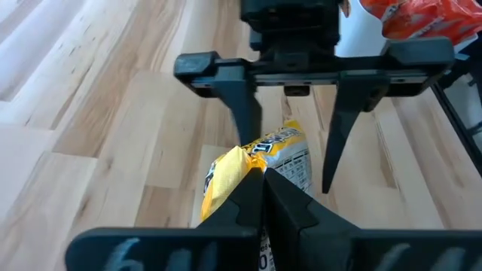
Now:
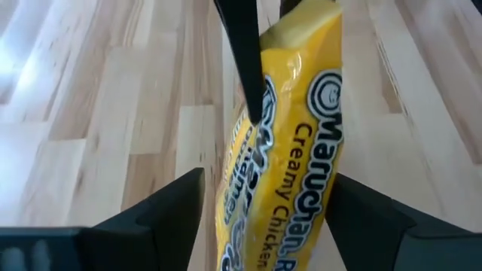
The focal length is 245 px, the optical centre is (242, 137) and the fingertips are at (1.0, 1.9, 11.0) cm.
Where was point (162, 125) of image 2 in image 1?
[182, 159]
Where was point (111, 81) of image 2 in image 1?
[133, 103]
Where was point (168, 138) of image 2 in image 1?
[188, 175]
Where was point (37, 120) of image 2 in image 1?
[43, 126]
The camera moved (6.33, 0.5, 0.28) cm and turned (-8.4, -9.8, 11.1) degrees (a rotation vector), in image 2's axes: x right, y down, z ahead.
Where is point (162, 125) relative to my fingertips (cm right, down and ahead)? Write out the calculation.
Same point in image 1: (182, 159)
Lens distortion: small
With the camera's turn undone = (182, 159) rotated by (8.4, 9.8, -11.1) degrees = (227, 130)
Disparity in x = 227 - 162 = 65 px
Pixels from centre = 227 - 242 = -15 px
Depth = (focal length * move right - pixels from centre * move ahead) / disparity = (245 * 6.33 - (-15) * 0.28) / 65 = (1550.85 - (-4.2)) / 65 = 1555.05 / 65 = 23.9 cm
Right of the camera = (x - centre x) * depth / focal length = (162 - 242) * 23.9 / 245 = -7.8 cm
Down from the camera = (y - centre y) * depth / focal length = (125 - 137) * 23.9 / 245 = -1.2 cm
Offset = (right, down, depth) - fingertips = (-7.8, -1.2, 23.9) - (1.0, 1.9, 11.0) = (-8.8, -3.1, 12.9) cm
Between the fingers? no
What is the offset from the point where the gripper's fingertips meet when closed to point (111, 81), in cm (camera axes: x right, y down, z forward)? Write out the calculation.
Same point in image 1: (133, 103)
Lens distortion: small
With the camera's turn undone = (133, 103) rotated by (8.4, 9.8, -11.1) degrees = (170, 86)
Disparity in x = 170 - 111 = 59 px
Pixels from centre = 170 - 242 = -72 px
Depth = (focal length * move right - pixels from centre * move ahead) / disparity = (245 * 6.33 - (-72) * 0.28) / 59 = (1550.85 - (-20.16)) / 59 = 1571.01 / 59 = 26.6 cm
Right of the camera: about -14.4 cm
Down from the camera: about -6.1 cm
Offset = (right, down, depth) - fingertips = (-14.4, -6.1, 26.6) - (1.0, 1.9, 11.0) = (-15.4, -8.0, 15.6) cm
Between the fingers? no
